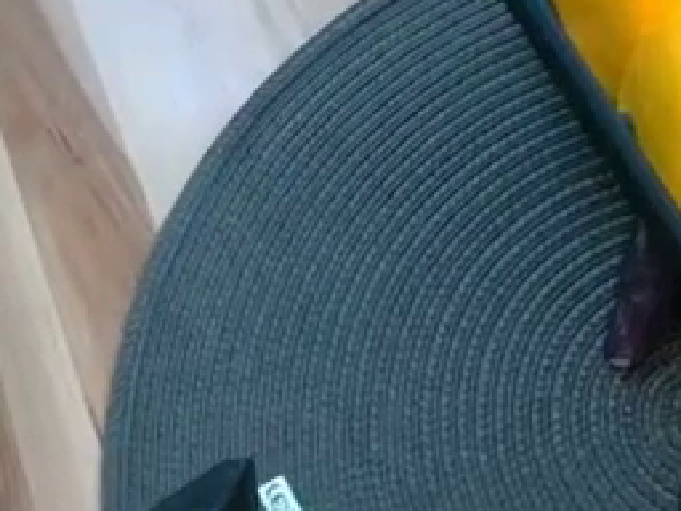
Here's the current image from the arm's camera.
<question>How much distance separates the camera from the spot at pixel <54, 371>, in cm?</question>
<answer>30 cm</answer>
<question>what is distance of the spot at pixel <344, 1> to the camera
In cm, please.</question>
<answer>33 cm</answer>
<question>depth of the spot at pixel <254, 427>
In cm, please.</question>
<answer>27 cm</answer>
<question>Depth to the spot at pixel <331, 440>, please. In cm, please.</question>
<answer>26 cm</answer>
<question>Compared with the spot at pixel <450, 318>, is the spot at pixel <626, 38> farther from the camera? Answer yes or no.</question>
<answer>no</answer>
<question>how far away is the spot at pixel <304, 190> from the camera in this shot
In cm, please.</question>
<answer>30 cm</answer>
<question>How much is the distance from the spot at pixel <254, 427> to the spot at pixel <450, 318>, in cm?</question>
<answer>7 cm</answer>
